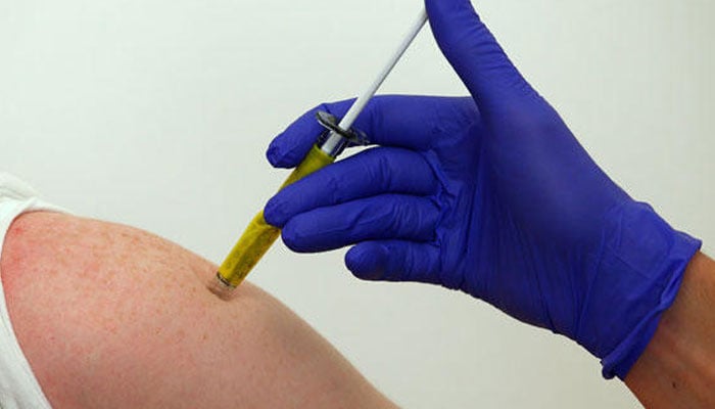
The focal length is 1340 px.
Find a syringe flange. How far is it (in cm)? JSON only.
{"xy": [338, 133], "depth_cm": 52.3}
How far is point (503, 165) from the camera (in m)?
0.54
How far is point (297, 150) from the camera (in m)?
0.55
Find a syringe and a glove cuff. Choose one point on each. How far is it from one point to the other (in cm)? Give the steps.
Syringe: at (308, 166), depth: about 54.2 cm
Glove cuff: at (632, 285), depth: about 52.6 cm
Offset across the image: about 13.7 cm
Depth offset = 54.2 - 52.6 = 1.6 cm
Straight-line distance = sqrt(offset across the image^2 + depth offset^2) = sqrt(13.7^2 + 1.6^2) = 13.8 cm
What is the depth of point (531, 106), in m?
0.54
